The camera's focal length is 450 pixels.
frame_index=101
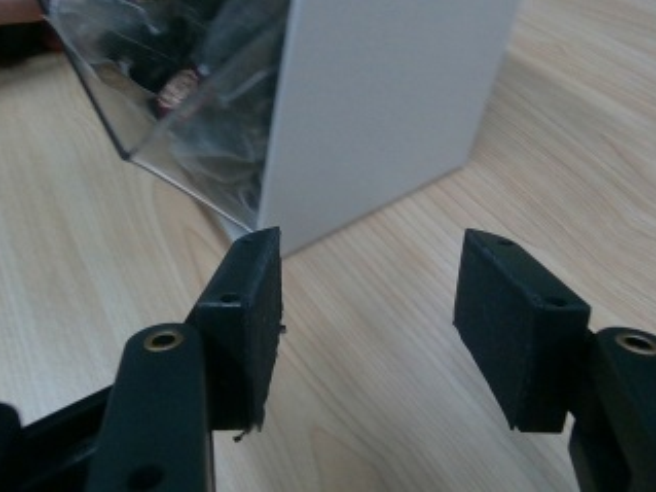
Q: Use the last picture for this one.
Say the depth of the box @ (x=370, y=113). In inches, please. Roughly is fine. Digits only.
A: 7
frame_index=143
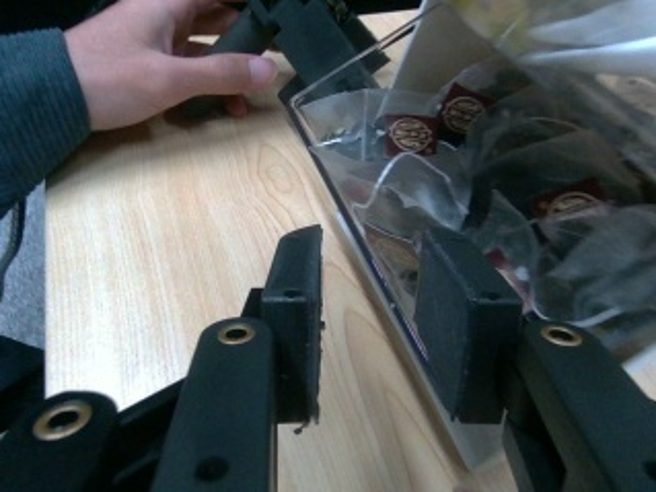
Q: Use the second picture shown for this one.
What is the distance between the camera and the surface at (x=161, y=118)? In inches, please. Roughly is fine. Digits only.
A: 11
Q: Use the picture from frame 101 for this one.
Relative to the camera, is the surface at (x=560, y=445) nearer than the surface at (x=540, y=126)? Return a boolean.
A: True
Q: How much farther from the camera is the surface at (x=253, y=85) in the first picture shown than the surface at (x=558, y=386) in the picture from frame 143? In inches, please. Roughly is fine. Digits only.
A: 3
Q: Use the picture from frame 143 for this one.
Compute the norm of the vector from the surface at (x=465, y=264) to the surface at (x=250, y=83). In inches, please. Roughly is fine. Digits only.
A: 8
